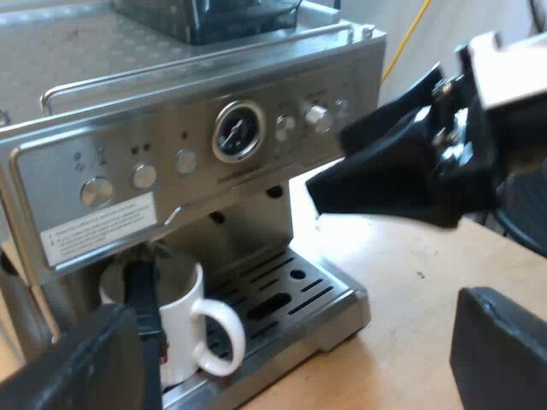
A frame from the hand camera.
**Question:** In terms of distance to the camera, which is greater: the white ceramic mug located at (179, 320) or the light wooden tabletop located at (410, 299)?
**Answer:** light wooden tabletop

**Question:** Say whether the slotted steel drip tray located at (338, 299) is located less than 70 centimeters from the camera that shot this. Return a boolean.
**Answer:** true

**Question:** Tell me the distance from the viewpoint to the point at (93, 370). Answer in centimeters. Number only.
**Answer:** 9.3

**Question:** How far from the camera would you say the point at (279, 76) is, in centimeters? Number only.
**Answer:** 35.6

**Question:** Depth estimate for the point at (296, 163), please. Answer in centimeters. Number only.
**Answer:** 40.6

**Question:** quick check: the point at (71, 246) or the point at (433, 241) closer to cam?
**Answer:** point at (71, 246)

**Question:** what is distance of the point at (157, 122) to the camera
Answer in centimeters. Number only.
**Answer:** 30.3

